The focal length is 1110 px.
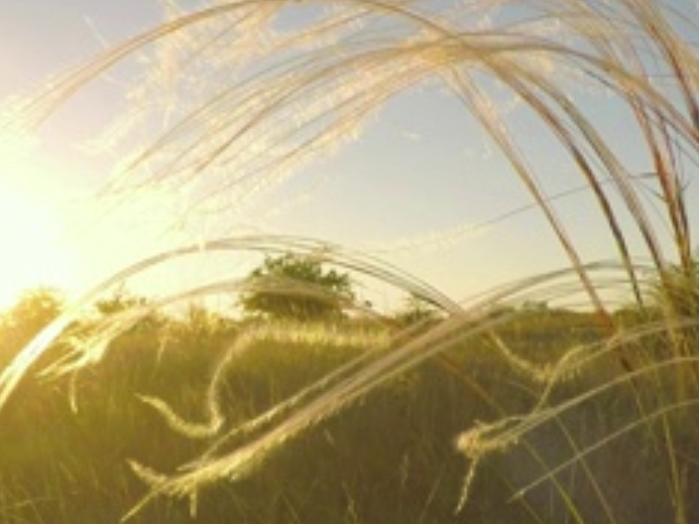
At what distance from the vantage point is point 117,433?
452cm

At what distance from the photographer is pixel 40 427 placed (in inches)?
184

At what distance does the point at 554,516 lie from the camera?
365cm

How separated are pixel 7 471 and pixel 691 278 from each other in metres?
2.89

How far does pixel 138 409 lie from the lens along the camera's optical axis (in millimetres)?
4873

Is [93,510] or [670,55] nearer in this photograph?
[670,55]

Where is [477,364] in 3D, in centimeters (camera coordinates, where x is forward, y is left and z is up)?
(611, -67, -56)

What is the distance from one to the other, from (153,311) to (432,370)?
396 centimetres

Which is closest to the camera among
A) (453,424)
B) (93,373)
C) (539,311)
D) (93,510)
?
(539,311)

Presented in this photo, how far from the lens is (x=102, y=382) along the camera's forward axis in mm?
5479

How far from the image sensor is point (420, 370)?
5.33 meters

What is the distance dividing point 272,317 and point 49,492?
200cm

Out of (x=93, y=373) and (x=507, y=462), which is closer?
(x=507, y=462)

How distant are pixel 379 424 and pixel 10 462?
1474 mm

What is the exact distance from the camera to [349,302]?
171cm

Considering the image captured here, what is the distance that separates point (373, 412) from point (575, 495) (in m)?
1.04

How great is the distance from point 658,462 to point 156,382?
8.18 ft

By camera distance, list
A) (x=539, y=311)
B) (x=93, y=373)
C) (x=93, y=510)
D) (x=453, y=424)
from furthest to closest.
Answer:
(x=93, y=373) > (x=453, y=424) > (x=93, y=510) > (x=539, y=311)

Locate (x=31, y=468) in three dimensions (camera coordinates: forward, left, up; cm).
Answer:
(409, 121, -79)

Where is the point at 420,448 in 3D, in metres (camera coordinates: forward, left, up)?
(4.08, -0.25, -0.68)

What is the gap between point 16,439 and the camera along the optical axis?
14.8ft

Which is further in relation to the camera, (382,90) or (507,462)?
(507,462)

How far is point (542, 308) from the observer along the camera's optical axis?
1.76 metres
